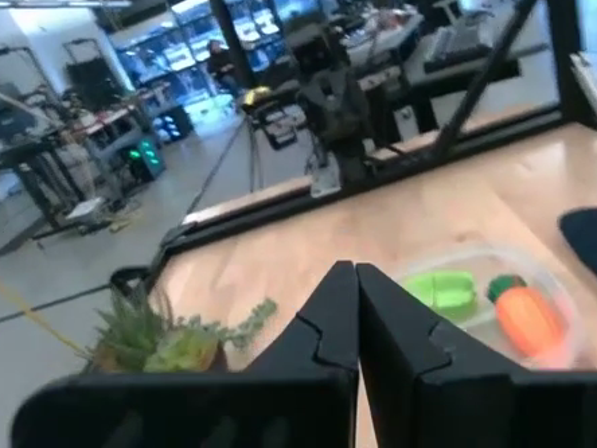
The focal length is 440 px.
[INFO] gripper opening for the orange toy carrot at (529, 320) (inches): 1.7
